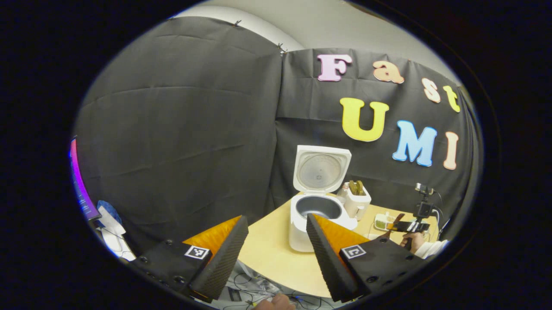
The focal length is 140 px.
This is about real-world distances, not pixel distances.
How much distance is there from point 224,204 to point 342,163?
0.856 m

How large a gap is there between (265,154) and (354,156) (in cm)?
73.3

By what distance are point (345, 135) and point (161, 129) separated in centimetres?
116.6

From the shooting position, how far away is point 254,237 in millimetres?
551

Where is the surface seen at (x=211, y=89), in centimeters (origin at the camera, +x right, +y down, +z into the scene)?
(-38.1, -44.9, 64.9)

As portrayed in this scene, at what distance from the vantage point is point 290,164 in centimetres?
122.5

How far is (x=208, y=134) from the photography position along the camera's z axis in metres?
0.727

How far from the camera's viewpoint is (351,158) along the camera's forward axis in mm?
929

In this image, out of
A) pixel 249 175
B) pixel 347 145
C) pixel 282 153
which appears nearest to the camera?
pixel 347 145

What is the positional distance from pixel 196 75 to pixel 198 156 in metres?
0.533

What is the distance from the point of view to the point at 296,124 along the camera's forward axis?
3.734ft

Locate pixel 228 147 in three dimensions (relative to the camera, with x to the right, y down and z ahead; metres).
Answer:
(-0.318, -0.076, 0.865)

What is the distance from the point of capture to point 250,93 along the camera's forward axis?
2.980 ft

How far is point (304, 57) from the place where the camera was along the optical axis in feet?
3.218

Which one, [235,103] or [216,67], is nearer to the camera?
[216,67]

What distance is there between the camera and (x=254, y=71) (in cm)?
87.0

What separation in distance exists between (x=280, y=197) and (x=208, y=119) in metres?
1.061

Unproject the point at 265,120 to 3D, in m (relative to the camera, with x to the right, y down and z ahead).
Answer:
(-0.093, -0.349, 1.103)

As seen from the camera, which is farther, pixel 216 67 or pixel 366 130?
pixel 366 130

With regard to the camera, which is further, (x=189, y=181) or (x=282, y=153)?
(x=282, y=153)

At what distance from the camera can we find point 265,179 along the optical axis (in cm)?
125.1

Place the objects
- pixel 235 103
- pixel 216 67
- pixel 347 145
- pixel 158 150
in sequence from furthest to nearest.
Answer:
pixel 347 145, pixel 235 103, pixel 216 67, pixel 158 150

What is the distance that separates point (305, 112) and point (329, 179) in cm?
69.6
